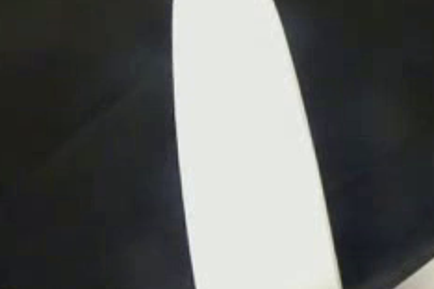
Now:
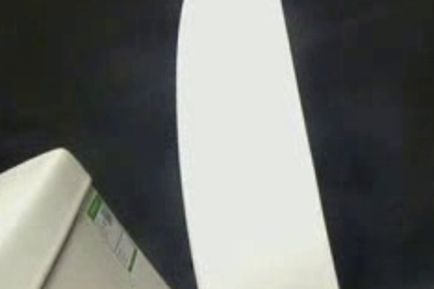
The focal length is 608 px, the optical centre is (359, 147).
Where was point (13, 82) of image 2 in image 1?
out of view
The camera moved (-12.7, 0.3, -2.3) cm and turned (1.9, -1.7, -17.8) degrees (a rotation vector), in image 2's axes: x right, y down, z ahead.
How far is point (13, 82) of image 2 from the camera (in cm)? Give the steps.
Match in image 1: out of view, so can't triangulate
Estimated depth ~ 90.2 cm
